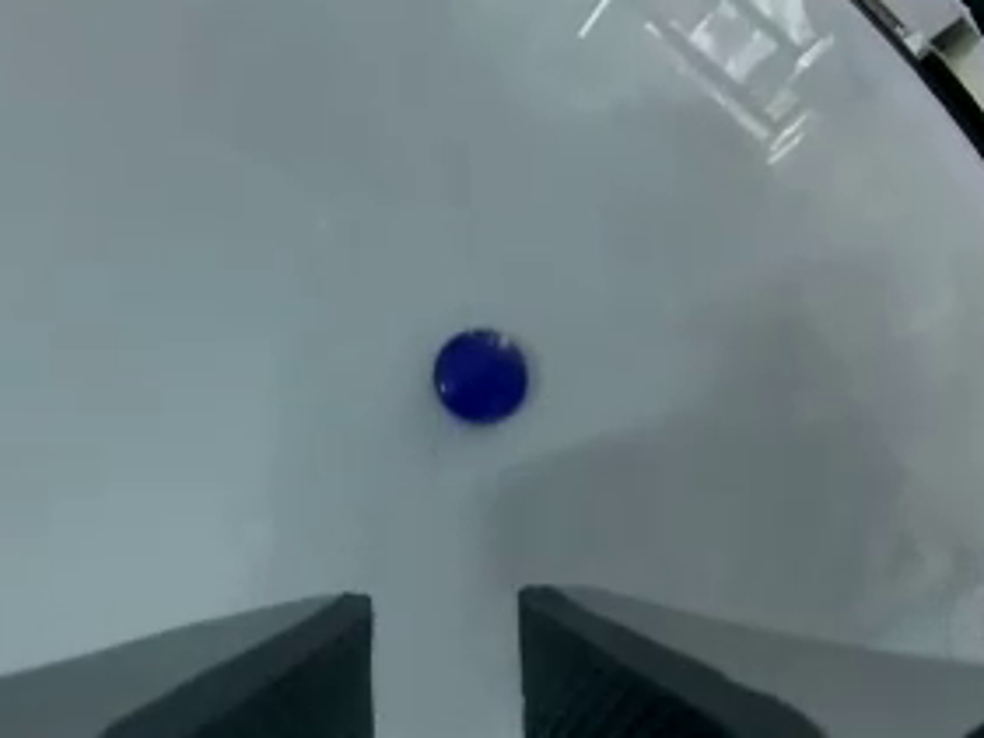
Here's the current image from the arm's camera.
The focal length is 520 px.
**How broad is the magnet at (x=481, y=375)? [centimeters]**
4.0

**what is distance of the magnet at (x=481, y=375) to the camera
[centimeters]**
21.1

